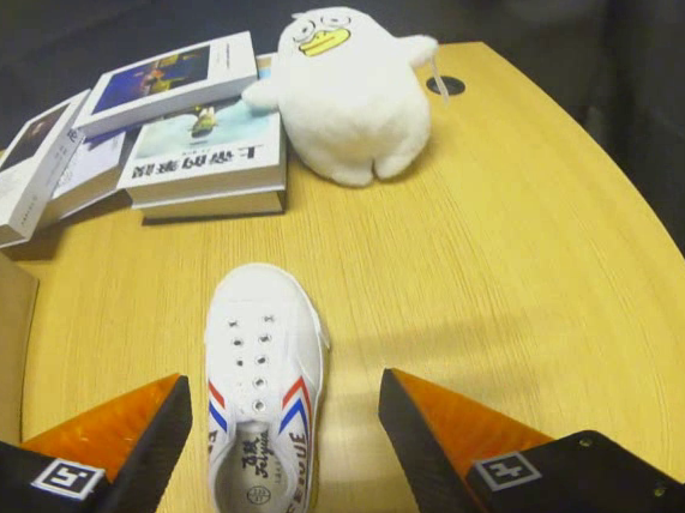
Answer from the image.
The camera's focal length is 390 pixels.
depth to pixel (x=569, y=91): 60.6 cm
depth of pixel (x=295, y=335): 26.2 cm
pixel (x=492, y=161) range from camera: 40.2 cm
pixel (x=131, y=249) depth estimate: 38.7 cm
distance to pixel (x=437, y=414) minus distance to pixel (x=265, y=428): -10.0 cm
